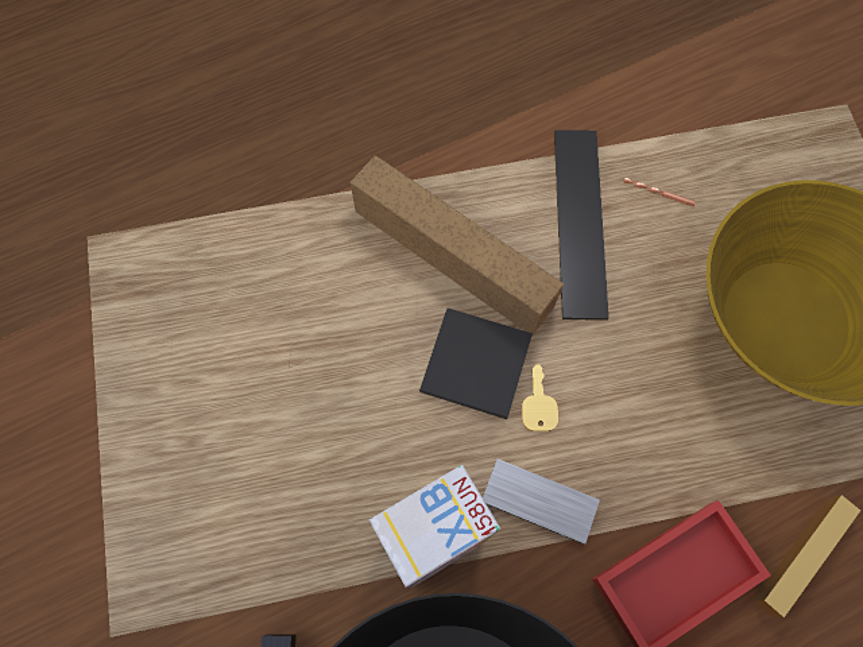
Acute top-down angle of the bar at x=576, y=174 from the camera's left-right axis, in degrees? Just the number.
89
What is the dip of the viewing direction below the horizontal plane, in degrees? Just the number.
71
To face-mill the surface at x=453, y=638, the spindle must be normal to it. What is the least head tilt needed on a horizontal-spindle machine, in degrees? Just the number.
90
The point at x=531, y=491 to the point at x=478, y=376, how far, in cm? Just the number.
8.4
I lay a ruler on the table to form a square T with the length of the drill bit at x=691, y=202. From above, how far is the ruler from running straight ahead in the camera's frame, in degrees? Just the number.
22
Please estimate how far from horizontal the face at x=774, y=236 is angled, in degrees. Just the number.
60
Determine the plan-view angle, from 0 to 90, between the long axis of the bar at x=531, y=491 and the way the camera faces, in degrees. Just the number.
69
